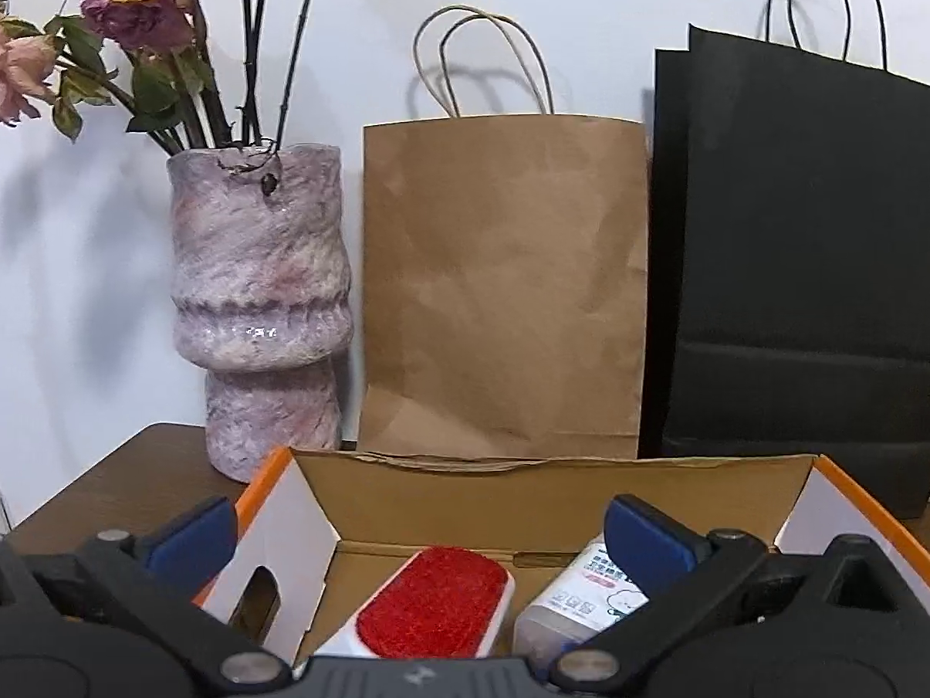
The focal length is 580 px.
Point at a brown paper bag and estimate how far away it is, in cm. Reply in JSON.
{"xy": [504, 227], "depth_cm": 37.7}
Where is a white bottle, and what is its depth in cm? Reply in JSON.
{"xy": [590, 597], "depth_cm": 23.0}
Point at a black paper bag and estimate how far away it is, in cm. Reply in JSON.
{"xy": [813, 227], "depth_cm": 29.6}
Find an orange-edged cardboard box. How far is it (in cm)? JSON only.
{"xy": [329, 523], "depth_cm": 32.8}
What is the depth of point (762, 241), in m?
0.305
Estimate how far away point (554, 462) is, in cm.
30.7
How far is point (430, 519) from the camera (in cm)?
32.4
